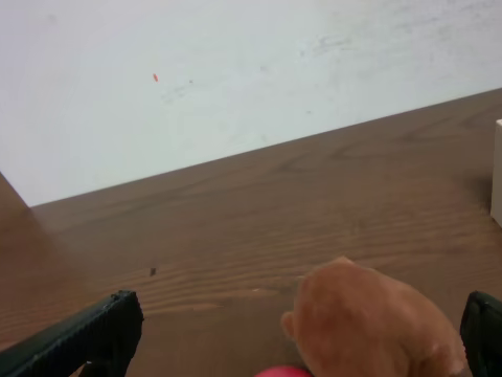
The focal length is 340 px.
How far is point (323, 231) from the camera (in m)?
0.383
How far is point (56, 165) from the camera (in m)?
0.615
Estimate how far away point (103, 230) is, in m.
0.509
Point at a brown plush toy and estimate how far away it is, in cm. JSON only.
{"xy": [369, 330], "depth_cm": 18.0}
